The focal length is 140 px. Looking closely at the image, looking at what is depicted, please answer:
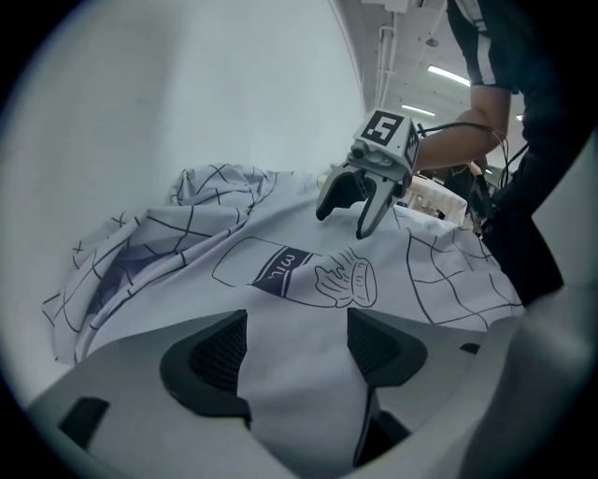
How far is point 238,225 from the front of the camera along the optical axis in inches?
7.94

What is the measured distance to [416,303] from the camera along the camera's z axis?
0.397 feet

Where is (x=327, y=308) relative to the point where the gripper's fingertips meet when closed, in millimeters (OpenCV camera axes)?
(18, 8, 10)

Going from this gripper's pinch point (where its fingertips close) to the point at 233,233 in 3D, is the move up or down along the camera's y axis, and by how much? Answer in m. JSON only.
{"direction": "up", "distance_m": 0.065}

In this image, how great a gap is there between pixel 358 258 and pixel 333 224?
89 mm

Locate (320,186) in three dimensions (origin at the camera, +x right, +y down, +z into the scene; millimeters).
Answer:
(56, -146, 358)

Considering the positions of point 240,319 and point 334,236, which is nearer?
point 240,319

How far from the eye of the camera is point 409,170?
6.14 inches

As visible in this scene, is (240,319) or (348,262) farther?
(348,262)

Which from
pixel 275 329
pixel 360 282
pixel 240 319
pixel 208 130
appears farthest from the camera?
pixel 208 130

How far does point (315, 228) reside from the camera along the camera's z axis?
22.9 cm

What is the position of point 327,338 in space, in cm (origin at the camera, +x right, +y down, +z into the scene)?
(2.2, 7.6, 9.7)

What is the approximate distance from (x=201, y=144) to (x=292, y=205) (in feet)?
0.84

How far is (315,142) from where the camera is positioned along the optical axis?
0.78 meters

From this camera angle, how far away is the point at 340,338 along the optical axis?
0.10 m

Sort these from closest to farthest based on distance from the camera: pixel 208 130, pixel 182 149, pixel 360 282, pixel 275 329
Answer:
pixel 275 329 → pixel 360 282 → pixel 182 149 → pixel 208 130

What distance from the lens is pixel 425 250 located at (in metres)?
0.17

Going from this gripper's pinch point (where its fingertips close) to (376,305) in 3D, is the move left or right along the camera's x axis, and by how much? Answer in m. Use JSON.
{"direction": "right", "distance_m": 0.068}

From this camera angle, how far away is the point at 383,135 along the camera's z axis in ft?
0.48

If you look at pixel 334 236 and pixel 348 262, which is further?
pixel 334 236

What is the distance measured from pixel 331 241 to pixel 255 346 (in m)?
0.16

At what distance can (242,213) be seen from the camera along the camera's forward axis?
218mm

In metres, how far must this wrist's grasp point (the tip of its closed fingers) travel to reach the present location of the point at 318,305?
0.02

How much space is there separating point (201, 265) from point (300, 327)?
130 mm

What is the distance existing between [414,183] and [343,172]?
0.91 m

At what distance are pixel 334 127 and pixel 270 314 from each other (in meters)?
1.41

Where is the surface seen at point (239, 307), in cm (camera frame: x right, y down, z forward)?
(-5.3, 5.9, 11.2)
